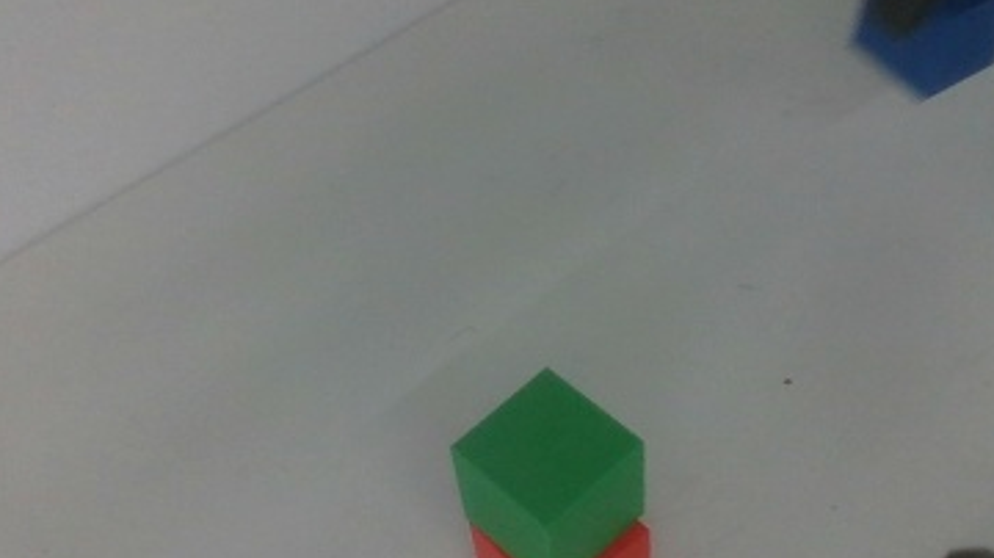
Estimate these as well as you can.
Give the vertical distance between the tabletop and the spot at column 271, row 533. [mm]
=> 0
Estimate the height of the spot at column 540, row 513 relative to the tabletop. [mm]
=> 104
